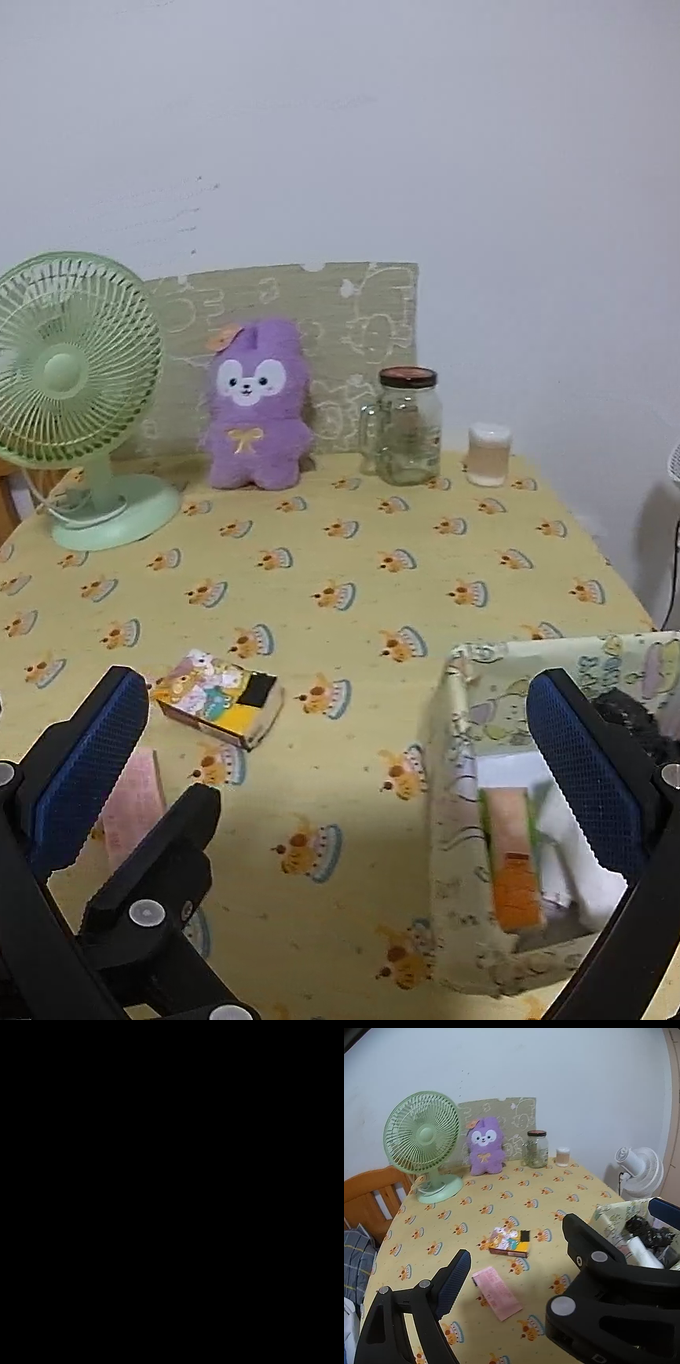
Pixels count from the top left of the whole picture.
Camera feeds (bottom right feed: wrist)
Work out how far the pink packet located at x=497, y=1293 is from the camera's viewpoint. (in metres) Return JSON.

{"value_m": 0.206}

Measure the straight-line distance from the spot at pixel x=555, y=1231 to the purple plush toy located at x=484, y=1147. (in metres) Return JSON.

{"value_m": 0.383}

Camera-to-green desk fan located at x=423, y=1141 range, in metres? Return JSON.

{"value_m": 0.324}

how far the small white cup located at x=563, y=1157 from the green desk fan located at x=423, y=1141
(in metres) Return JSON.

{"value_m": 0.497}

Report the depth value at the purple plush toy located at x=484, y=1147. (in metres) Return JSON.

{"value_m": 0.545}

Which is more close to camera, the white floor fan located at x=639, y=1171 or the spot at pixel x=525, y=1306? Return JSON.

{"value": "spot at pixel x=525, y=1306"}

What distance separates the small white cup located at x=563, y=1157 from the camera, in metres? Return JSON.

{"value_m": 0.600}

